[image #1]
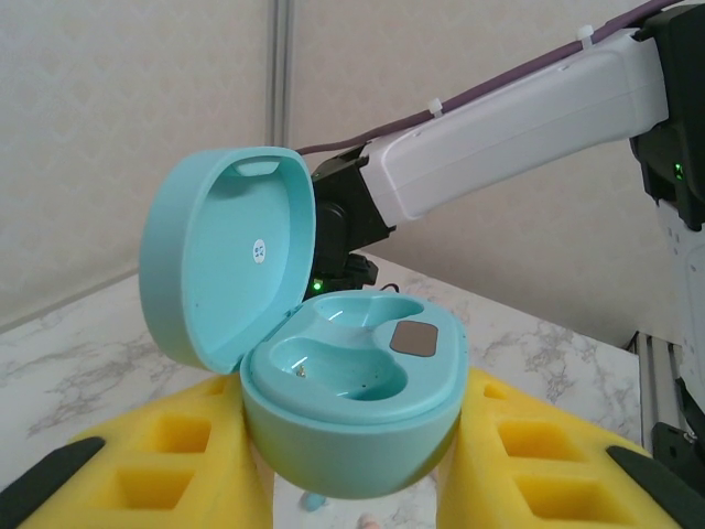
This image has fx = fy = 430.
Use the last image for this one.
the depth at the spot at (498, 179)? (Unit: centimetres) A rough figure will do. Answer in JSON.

{"result_cm": 29}

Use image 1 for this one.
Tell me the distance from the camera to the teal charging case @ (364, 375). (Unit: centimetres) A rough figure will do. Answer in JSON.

{"result_cm": 8}

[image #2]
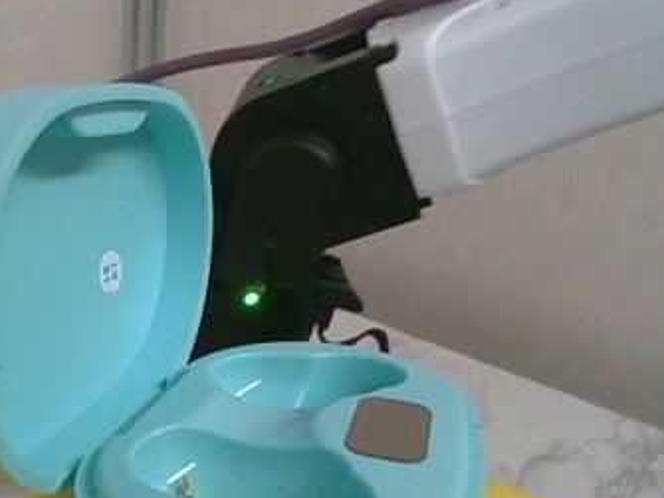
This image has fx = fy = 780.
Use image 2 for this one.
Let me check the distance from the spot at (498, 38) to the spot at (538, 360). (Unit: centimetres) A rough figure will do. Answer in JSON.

{"result_cm": 60}

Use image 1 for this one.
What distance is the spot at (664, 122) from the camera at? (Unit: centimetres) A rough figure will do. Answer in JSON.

{"result_cm": 25}

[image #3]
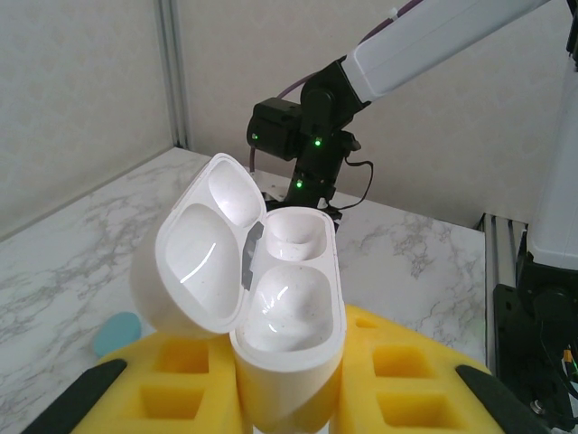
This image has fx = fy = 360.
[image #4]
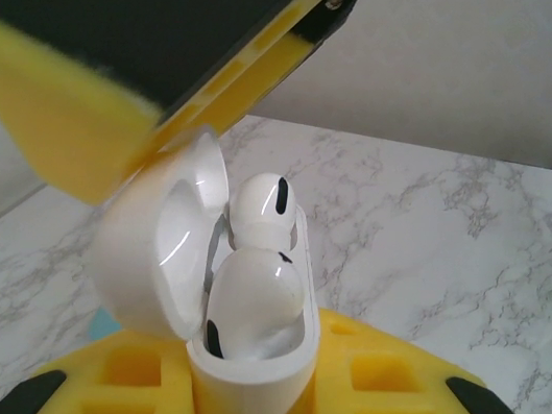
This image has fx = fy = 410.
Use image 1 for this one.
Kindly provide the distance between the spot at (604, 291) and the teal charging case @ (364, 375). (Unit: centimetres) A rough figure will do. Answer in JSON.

{"result_cm": 75}

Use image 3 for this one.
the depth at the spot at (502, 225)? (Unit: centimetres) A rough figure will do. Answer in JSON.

{"result_cm": 68}

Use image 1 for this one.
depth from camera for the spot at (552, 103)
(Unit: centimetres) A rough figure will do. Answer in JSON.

{"result_cm": 26}

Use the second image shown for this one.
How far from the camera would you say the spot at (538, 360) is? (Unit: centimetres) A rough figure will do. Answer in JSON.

{"result_cm": 80}

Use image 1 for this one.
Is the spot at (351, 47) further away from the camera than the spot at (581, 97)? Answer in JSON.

{"result": true}

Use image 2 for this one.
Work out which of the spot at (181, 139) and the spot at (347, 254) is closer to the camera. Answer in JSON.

{"result": "spot at (181, 139)"}

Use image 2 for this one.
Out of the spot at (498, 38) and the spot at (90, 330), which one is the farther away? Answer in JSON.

{"result": "spot at (498, 38)"}

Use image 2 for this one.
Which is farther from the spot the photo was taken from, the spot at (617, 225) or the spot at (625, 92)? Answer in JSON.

{"result": "spot at (617, 225)"}

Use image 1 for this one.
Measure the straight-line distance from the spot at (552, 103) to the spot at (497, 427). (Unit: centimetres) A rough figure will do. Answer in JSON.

{"result_cm": 25}

